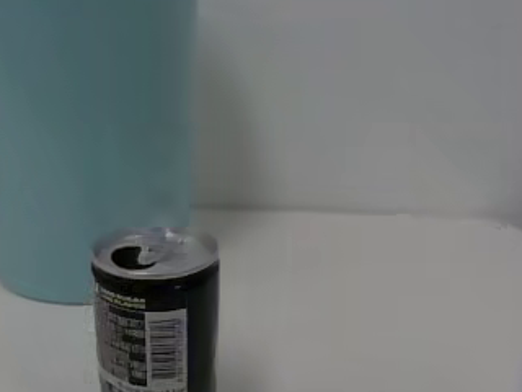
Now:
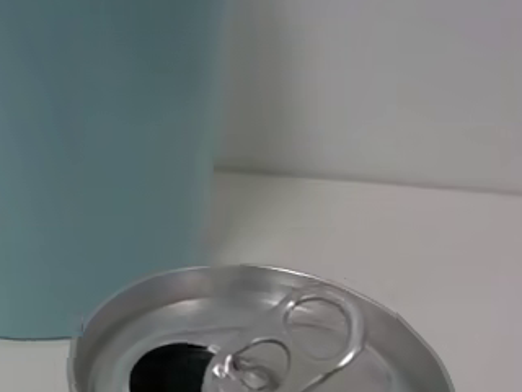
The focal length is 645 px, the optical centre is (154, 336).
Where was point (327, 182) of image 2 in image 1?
[283, 211]
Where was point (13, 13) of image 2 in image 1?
[68, 123]
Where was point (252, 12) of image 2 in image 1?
[220, 102]
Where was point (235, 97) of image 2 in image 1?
[214, 157]
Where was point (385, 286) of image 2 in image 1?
[305, 270]
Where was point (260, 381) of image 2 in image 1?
[155, 253]
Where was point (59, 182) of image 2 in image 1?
[93, 208]
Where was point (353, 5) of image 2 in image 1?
[285, 94]
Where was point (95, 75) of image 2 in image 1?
[110, 151]
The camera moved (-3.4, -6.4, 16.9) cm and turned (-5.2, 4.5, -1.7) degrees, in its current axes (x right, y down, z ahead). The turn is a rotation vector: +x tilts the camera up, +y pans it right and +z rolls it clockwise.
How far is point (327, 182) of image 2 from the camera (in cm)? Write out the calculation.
Same point in image 1: (283, 211)
Lens distortion: small
Corrected for the turn = (283, 211) rotated by (5.2, -4.5, 1.7) degrees = (238, 154)
Disparity in x = 238 - 327 = -89 px
Pixels from centre = 238 - 154 = 84 px
Depth = (focal length · move right - pixels from centre · move ahead) / disparity = (645 · (-3.4) - 84 · 16.9) / (-89) = (-2193 - 1419.6) / (-89) = -3612.6 / (-89) = 40.6 cm
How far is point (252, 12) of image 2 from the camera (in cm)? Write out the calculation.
Same point in image 1: (220, 102)
Lens distortion: small
Corrected for the turn = (220, 102) rotated by (5.2, -4.5, 1.7) degrees = (179, 36)
Disparity in x = 179 - 252 = -73 px
Pixels from centre = 179 - 154 = 25 px
Depth = (focal length · move right - pixels from centre · move ahead) / disparity = (645 · (-3.4) - 25 · 16.9) / (-73) = (-2193 - 422.5) / (-73) = -2615.5 / (-73) = 35.8 cm
